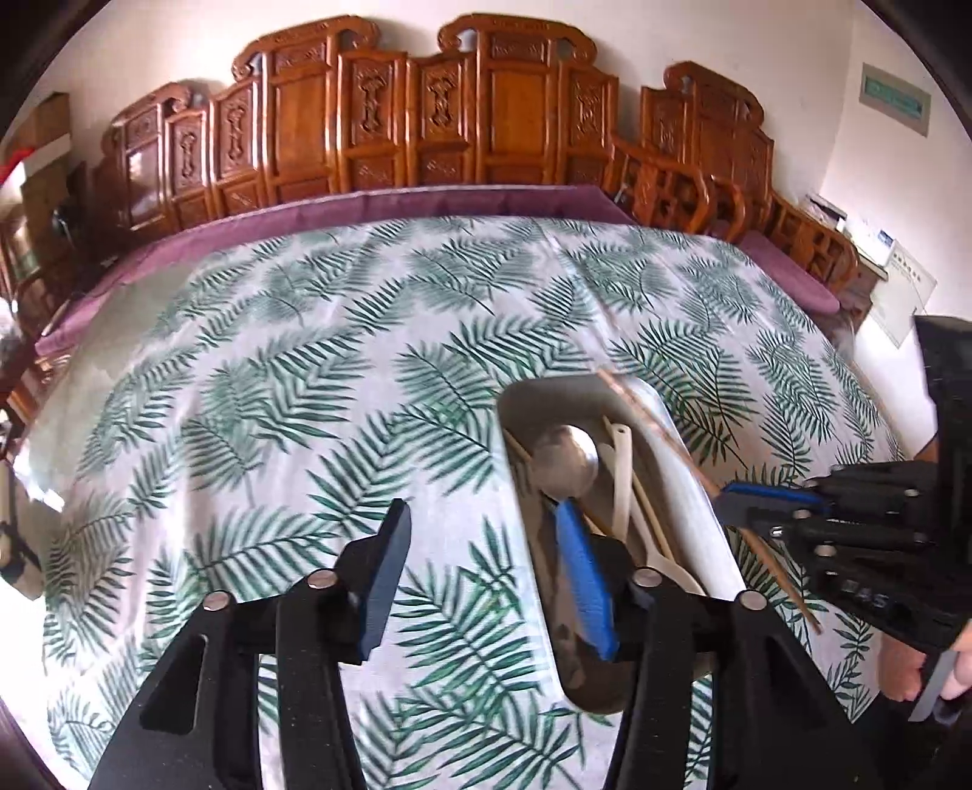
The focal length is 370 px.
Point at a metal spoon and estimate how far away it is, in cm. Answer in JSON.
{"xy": [564, 465], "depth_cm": 24.2}
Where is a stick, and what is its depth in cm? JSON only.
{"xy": [657, 425], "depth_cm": 25.2}
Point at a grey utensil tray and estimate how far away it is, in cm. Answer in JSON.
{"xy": [698, 522], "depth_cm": 20.6}
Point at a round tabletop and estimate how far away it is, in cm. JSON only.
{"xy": [273, 364], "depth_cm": 32.8}
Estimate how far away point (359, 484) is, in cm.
25.5
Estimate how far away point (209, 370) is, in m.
0.318
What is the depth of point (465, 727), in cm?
15.7
